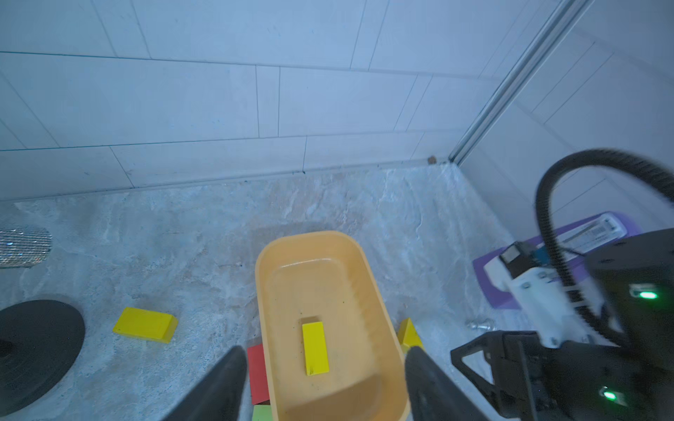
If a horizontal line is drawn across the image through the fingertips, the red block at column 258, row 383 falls below it.
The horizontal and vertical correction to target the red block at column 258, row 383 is 8.3 centimeters left and 20.5 centimeters down.
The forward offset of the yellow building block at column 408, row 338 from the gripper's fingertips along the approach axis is 16.7 centimeters.
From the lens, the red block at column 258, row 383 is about 28.4 centimeters away.
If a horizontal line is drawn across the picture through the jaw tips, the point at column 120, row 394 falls below it.
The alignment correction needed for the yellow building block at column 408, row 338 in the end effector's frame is 11.6 centimeters right and 20.7 centimeters down.
